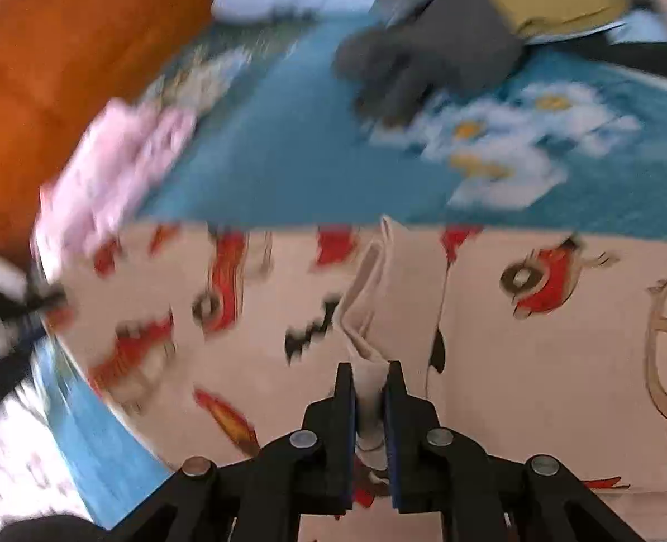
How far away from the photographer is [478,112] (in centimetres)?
22.5

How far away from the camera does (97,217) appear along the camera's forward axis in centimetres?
35.9

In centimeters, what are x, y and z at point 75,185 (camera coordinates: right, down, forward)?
(-36.2, -12.1, 36.7)

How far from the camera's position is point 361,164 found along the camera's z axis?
0.820 feet

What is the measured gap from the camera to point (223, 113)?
1.300 feet

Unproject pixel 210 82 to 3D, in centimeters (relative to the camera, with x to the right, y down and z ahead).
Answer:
(-21.2, -31.5, 48.6)

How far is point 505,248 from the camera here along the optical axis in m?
0.168

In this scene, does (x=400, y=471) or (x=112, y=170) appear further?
(x=112, y=170)

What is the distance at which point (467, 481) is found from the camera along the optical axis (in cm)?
5.7

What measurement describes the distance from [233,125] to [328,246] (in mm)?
256

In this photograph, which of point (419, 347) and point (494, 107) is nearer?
point (419, 347)

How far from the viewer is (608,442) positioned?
0.099 meters

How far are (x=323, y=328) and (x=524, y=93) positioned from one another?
232 mm

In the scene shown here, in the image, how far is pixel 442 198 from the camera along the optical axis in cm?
20.8

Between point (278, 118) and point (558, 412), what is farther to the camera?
point (278, 118)

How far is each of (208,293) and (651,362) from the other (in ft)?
0.825

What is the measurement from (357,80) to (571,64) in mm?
200
